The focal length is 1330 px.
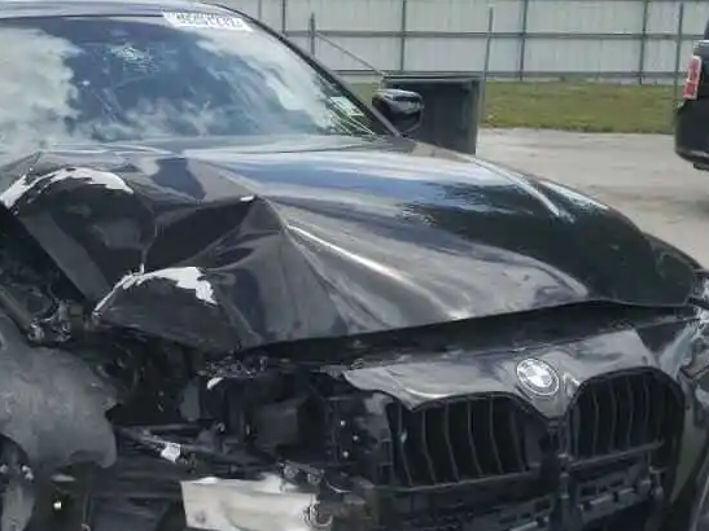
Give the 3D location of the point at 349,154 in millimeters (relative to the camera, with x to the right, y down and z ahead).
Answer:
(-18, -345, 4171)

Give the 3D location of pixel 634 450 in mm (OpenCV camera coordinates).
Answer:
(663, 440, 3186)

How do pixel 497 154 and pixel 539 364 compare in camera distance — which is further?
pixel 497 154

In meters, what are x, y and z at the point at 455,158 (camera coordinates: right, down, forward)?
(0.32, -0.34, 4.34)

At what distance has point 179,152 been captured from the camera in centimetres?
404

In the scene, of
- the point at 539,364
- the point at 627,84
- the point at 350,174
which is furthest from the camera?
the point at 627,84

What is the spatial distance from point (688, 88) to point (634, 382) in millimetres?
7365

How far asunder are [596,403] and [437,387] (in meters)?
0.45

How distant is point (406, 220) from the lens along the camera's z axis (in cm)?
347

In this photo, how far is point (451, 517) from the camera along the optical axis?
2903 millimetres

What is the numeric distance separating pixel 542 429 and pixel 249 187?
107 centimetres

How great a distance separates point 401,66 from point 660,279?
1020 inches

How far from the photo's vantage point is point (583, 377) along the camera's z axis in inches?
120

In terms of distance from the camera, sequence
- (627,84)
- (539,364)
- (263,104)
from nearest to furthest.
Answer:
1. (539,364)
2. (263,104)
3. (627,84)

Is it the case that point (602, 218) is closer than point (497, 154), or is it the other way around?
point (602, 218)

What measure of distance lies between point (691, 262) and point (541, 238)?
0.74 meters

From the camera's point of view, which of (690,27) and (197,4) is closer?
(197,4)

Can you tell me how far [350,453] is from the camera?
282 centimetres

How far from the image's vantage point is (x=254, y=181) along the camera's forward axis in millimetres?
3604

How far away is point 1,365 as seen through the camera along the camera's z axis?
320 cm

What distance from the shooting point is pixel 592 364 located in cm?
310

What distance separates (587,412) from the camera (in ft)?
10.1

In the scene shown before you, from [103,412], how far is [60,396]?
0.12 meters
